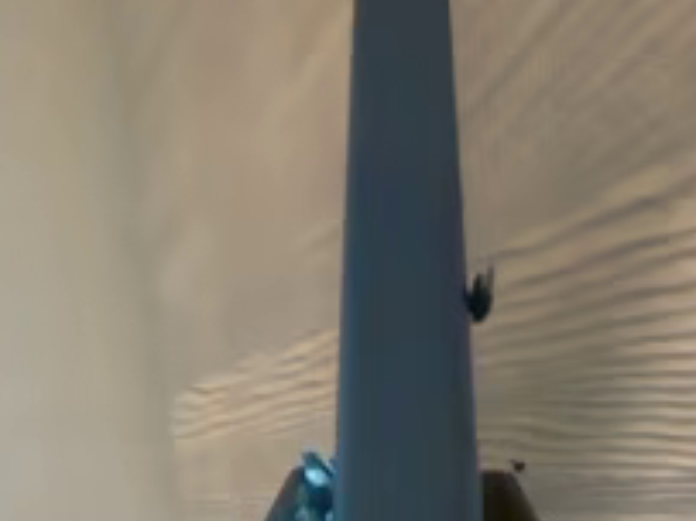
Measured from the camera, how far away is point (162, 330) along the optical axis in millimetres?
870

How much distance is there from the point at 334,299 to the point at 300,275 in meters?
0.044

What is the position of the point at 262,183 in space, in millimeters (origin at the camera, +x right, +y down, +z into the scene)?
(-44, -41, 590)

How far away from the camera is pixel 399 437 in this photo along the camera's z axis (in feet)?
0.219

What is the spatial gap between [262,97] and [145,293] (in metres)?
0.346

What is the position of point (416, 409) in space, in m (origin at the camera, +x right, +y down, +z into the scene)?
(0.004, 0.009, 0.068)

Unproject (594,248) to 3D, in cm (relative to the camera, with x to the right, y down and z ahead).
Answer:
(6.8, -0.3, 30.4)

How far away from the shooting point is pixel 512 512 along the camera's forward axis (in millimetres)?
86

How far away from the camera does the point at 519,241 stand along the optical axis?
340 millimetres

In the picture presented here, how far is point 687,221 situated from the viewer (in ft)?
0.864

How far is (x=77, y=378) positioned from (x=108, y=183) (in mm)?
151

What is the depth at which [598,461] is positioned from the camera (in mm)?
316

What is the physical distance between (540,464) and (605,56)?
13.0 cm

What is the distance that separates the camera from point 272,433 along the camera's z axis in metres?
0.613

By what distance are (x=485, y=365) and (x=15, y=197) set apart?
22.94 inches

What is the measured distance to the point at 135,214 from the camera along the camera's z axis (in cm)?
89.3

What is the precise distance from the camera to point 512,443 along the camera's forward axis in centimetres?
36.1

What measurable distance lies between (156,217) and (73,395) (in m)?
0.142
